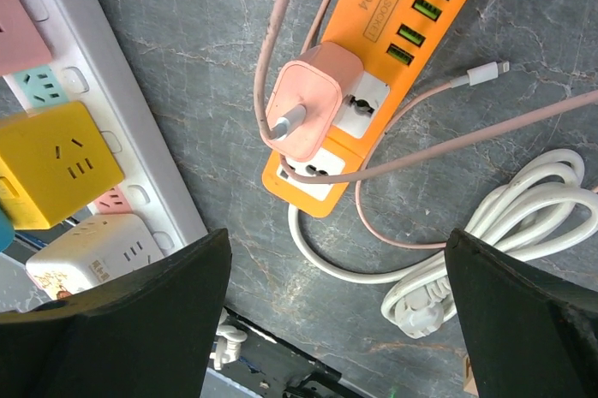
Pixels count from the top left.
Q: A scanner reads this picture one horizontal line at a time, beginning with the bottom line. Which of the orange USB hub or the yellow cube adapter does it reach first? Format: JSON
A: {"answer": "the yellow cube adapter"}
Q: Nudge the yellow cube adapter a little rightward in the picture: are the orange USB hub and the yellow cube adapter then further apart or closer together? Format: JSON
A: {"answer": "closer together"}
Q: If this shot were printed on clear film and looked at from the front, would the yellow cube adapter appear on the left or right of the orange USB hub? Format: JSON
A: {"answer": "left"}
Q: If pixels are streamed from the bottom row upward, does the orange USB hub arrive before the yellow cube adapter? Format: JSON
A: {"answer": "no"}
